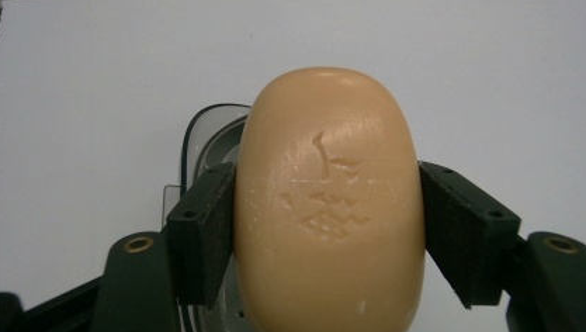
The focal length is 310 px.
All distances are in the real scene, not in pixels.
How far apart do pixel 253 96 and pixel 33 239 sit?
0.161 meters

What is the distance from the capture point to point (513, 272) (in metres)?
0.066

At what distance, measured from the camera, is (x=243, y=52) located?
25.5 cm

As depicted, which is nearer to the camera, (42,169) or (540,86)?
(42,169)

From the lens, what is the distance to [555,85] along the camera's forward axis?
0.850 feet

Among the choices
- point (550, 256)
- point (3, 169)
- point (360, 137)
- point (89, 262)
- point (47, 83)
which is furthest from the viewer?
point (47, 83)

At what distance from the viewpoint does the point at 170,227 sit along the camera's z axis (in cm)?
6.7

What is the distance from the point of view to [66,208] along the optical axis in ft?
0.585

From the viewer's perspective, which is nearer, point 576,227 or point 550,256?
point 550,256

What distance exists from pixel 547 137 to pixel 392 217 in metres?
0.228

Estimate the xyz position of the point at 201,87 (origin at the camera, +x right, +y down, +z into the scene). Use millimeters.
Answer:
(-70, -60, 232)

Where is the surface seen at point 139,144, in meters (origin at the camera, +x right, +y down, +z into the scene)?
(-0.102, -0.015, 0.204)

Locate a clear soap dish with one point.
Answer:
(207, 138)

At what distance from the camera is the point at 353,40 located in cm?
27.3

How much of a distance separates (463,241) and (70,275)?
186 mm

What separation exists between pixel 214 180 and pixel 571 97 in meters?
0.310

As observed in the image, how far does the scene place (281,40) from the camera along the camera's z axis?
26.7 cm

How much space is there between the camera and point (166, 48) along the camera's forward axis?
252 mm
